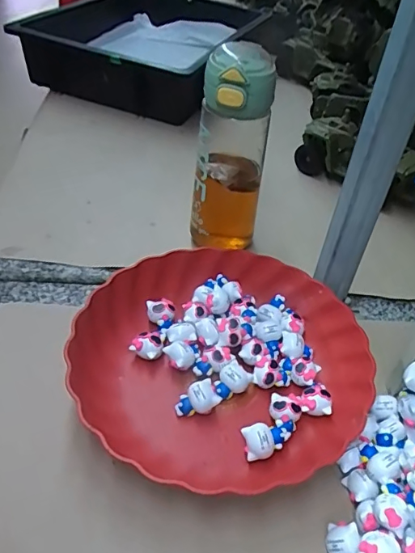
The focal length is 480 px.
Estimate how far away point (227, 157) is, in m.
0.476
